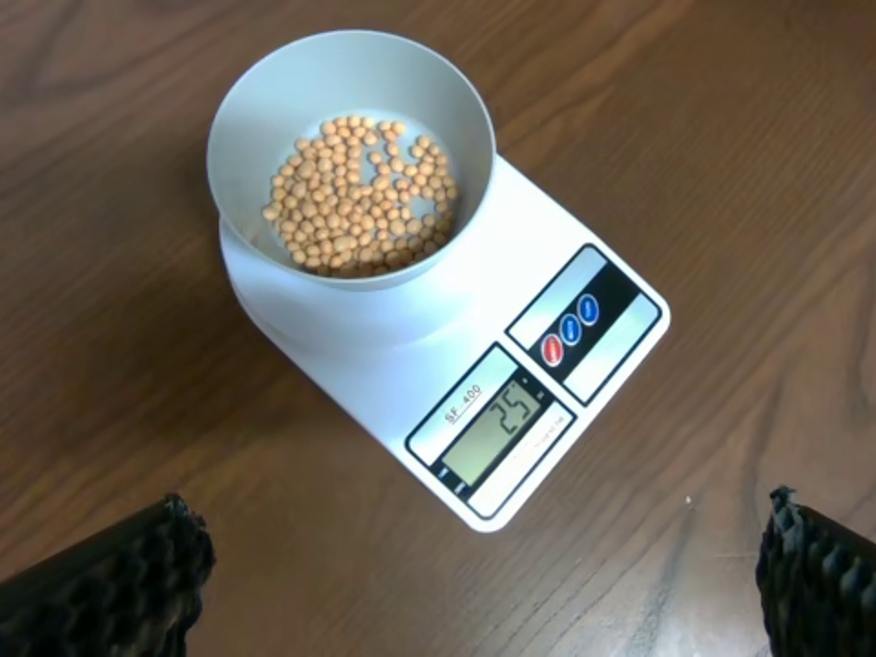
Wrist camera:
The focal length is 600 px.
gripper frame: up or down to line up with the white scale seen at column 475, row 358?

down

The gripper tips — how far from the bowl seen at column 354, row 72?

24.9 cm

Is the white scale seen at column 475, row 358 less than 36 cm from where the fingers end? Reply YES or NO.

YES

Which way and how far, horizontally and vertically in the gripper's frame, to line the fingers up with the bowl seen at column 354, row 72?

left: 6.2 cm, up: 5.8 cm

